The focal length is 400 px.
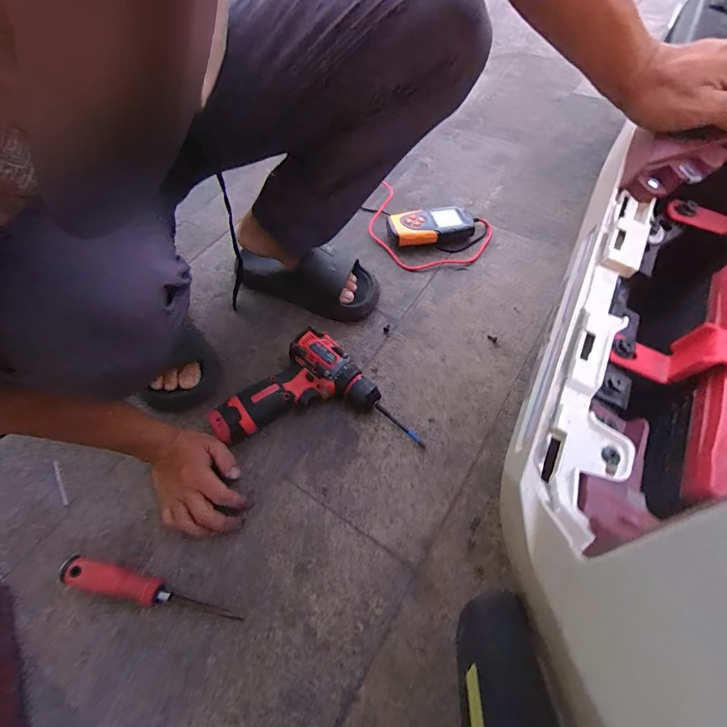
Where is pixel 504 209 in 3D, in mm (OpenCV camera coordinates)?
(274, -300, 777)

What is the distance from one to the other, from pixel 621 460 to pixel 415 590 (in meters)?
0.312

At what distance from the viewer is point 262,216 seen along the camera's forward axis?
591mm

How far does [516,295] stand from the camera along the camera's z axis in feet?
2.159

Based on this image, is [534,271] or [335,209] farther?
[534,271]

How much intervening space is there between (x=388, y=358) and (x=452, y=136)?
24.24 inches

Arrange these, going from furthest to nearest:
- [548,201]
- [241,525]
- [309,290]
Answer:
[548,201] > [309,290] > [241,525]

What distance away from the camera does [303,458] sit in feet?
1.725

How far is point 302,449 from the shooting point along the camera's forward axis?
1.743 feet

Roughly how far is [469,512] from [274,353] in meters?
0.359

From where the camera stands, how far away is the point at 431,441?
53.6 cm

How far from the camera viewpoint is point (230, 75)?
17.23 inches

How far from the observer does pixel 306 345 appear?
1.777 ft

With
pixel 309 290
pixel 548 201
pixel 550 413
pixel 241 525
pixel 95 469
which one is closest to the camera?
pixel 550 413

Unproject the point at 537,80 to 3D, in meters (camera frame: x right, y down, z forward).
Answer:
(0.439, -0.713, 1.006)

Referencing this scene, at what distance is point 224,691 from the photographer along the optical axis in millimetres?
395

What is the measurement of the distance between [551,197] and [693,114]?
534 millimetres

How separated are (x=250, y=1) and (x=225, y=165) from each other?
172 millimetres

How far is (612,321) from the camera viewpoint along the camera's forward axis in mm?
264

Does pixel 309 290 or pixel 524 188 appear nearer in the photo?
pixel 309 290

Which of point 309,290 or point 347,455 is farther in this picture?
point 309,290

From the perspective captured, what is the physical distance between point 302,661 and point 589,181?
955 mm

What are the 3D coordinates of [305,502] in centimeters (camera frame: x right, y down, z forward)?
(-7.2, 17.3, 49.6)
